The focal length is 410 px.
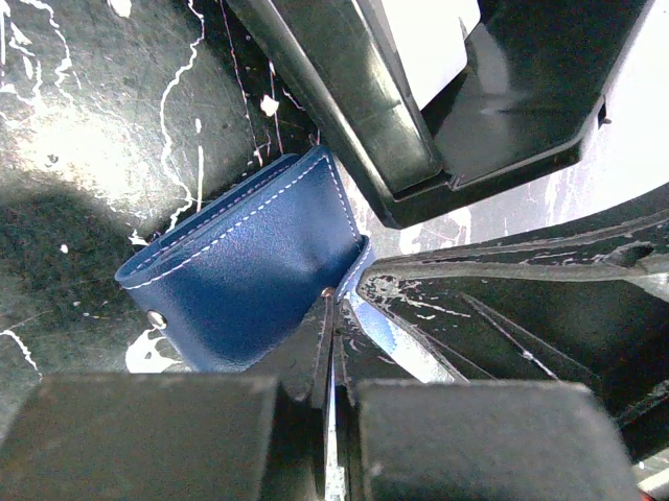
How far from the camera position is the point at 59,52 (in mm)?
95

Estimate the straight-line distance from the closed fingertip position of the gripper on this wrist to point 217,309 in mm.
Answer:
44

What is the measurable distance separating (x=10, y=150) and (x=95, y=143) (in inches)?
0.70

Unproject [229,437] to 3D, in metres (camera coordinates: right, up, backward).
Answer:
(-0.010, -0.017, -0.039)

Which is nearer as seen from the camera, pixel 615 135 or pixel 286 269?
pixel 286 269

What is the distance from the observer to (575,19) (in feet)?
0.513

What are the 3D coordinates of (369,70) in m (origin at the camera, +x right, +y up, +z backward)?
(0.009, 0.049, -0.109)

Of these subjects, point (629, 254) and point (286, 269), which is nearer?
point (629, 254)

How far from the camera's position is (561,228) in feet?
0.392

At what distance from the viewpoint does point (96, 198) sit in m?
0.108

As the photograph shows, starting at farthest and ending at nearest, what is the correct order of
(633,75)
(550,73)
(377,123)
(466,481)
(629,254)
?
(633,75) > (550,73) > (377,123) > (629,254) > (466,481)

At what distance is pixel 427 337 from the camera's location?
0.451 feet

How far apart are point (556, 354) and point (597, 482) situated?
0.096 metres

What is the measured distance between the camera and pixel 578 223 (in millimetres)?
118

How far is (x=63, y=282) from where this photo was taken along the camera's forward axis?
10.7cm

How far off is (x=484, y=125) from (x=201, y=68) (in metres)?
0.097

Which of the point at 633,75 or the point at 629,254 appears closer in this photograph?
the point at 629,254

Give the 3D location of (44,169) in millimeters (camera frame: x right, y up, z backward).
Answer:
(-71, 21, -98)

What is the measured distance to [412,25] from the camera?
0.140 metres

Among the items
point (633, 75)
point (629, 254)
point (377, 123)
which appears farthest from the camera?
point (633, 75)

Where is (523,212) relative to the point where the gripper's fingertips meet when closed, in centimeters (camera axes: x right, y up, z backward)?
(13.8, 5.0, -14.6)

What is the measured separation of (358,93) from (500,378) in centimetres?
9.6

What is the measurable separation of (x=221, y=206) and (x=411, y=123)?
6.3 centimetres

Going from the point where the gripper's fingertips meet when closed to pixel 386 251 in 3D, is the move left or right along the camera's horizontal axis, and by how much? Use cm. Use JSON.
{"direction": "right", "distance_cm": 2.6}

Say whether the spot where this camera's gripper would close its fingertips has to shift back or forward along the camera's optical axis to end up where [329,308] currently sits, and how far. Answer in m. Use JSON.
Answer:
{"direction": "back", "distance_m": 0.019}

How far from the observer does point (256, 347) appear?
0.132 metres

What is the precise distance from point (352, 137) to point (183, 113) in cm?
5.0
